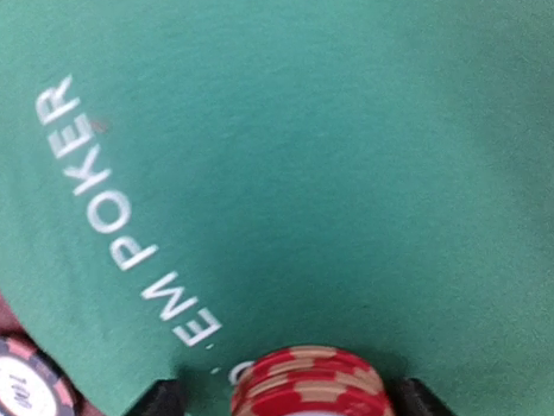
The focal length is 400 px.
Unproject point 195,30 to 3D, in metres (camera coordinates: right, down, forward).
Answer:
(-0.017, -0.036, 0.076)

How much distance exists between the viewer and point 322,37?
7.5 cm

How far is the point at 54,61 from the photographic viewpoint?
0.261 feet

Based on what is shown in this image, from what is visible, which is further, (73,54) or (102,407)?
(102,407)

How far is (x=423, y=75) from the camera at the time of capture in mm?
76

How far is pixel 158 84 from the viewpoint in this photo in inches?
3.14

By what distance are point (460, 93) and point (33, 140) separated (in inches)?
3.86

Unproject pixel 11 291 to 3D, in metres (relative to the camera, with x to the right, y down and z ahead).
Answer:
(-0.075, 0.025, 0.096)

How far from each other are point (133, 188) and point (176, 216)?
1.2 centimetres

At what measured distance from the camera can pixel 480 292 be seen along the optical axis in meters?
0.087

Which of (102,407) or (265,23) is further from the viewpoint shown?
(102,407)

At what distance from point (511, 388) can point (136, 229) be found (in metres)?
0.109

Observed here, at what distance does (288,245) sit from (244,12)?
0.050 meters

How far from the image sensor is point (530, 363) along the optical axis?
0.091m

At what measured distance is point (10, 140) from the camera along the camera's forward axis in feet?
0.279

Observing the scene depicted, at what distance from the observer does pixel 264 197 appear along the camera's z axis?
0.084 meters

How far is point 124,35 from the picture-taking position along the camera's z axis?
7.7 centimetres

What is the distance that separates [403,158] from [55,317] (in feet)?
0.319

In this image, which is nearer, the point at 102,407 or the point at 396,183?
the point at 396,183

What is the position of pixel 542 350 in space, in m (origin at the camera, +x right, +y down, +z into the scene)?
(0.073, 0.040, 0.090)

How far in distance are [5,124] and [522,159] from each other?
0.124 metres
